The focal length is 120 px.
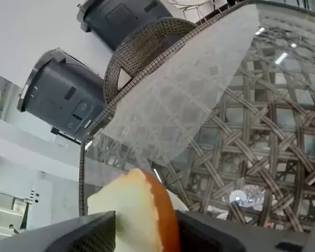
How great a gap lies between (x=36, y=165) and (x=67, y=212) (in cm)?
200.1

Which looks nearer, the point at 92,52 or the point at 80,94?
the point at 80,94

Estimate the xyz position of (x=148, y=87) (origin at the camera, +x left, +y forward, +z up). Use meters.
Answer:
(0.019, 0.276, 0.084)

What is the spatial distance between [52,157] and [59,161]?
3.03 inches

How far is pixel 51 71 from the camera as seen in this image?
0.72 meters

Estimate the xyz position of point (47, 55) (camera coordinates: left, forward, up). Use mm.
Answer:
(769, 692, 566)

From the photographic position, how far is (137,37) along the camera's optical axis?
605mm

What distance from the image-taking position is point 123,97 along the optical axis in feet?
0.99

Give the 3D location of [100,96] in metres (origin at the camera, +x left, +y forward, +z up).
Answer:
(0.478, 1.029, 0.265)

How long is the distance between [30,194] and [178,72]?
439.4 cm

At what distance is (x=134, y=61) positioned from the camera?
2.188 ft

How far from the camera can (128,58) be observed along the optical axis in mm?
656

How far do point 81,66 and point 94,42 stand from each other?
0.60 meters

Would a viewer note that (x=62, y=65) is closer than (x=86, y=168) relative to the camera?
No

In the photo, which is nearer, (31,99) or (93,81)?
(31,99)

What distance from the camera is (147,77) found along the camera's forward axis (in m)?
0.29

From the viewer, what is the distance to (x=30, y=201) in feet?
6.41

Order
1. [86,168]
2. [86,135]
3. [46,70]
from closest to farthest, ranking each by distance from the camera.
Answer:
[86,168], [86,135], [46,70]

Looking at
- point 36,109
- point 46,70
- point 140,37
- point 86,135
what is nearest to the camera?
point 86,135

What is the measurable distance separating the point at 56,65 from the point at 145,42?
2.226 ft

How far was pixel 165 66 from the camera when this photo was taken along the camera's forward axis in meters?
0.28

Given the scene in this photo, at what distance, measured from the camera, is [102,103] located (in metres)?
1.03

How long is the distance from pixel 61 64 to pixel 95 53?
0.80 metres
